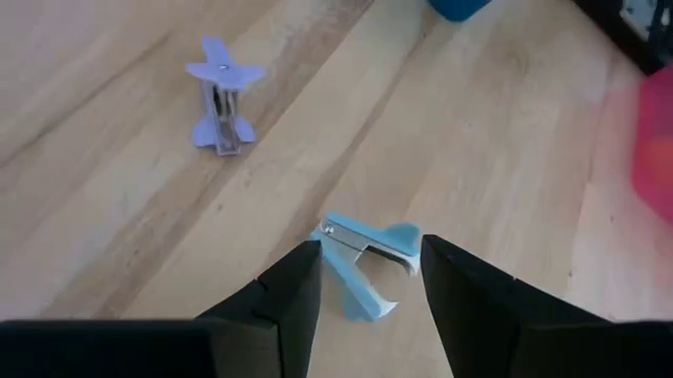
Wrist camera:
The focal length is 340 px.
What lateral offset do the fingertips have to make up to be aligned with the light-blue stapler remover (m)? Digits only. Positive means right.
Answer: -0.006
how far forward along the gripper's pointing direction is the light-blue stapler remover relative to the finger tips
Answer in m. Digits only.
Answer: 0.059
